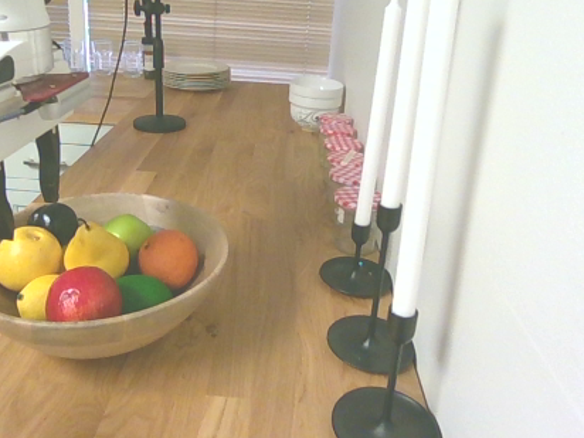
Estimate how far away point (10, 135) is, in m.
0.550
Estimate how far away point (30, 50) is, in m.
0.529
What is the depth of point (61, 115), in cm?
64.2
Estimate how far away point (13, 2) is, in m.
0.509
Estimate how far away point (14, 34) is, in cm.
51.6
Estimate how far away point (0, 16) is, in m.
0.508
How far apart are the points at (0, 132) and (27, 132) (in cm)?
4.5
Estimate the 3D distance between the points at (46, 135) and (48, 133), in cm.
0.4
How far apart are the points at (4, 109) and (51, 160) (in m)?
0.118
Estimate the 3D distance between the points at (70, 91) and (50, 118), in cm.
5.1
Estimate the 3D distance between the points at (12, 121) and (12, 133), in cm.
1.3
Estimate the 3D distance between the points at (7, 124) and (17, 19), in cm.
10.3
